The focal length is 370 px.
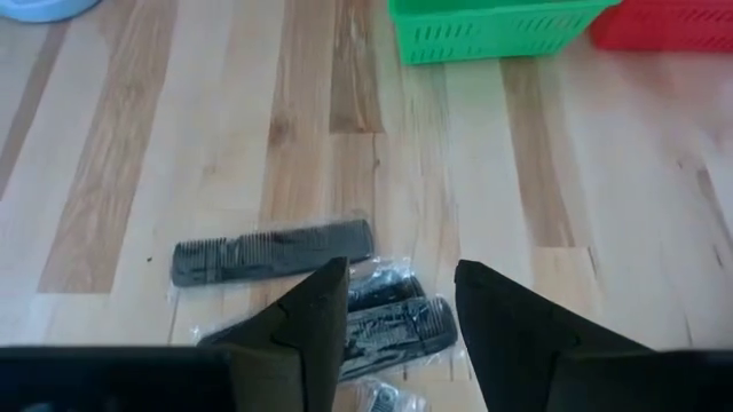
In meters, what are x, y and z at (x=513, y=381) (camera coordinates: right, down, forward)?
(0.029, 0.034, 0.072)

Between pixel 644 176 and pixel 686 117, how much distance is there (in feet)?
0.216

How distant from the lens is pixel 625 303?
22.4 centimetres

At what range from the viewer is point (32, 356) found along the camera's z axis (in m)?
0.035

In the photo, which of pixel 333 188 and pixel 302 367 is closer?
pixel 302 367

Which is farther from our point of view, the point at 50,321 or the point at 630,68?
the point at 630,68

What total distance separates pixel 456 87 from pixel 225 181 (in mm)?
183

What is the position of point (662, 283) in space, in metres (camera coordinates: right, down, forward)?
(0.183, 0.047, 0.228)

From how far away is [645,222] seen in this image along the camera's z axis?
0.796ft

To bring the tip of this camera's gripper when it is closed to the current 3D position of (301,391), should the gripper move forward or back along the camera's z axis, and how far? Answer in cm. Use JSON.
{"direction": "back", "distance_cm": 4.9}

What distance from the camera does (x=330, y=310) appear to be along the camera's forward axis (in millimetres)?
78

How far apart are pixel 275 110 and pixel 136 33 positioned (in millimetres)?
144

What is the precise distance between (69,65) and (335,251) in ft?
0.865

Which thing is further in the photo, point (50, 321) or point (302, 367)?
point (50, 321)

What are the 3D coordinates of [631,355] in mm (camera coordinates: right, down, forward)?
(32, 18, 45)

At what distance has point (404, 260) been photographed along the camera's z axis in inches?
9.23

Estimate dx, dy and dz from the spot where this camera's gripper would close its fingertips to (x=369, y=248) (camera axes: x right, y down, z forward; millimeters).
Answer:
(-10, 8, 127)

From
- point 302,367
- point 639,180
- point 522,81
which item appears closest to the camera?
point 302,367

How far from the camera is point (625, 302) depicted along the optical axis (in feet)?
0.735

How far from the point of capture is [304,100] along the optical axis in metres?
0.279

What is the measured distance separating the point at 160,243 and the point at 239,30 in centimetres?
18.4

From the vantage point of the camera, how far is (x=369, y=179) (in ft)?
0.837

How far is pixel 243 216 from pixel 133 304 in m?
0.083

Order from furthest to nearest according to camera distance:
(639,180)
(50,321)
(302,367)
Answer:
(639,180) → (50,321) → (302,367)

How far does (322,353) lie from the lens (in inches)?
2.86

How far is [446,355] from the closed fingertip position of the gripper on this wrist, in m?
0.129

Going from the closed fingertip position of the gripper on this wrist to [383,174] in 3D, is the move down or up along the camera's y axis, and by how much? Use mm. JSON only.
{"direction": "up", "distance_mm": 41}
